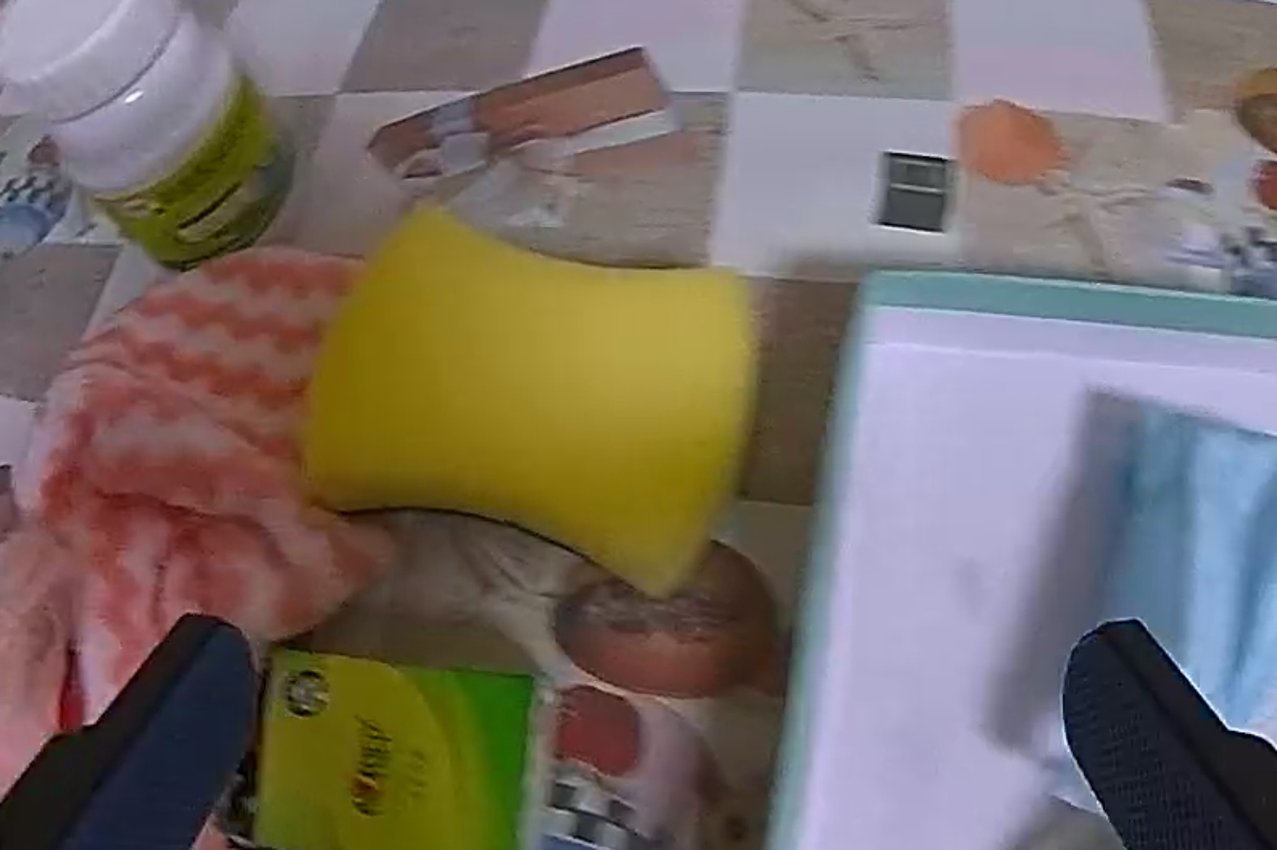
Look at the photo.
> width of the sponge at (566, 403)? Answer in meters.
0.06 meters
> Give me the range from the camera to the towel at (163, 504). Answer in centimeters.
21 centimeters
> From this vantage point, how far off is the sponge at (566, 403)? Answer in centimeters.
21 centimeters
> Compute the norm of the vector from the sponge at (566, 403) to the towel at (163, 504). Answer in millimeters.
98 millimeters
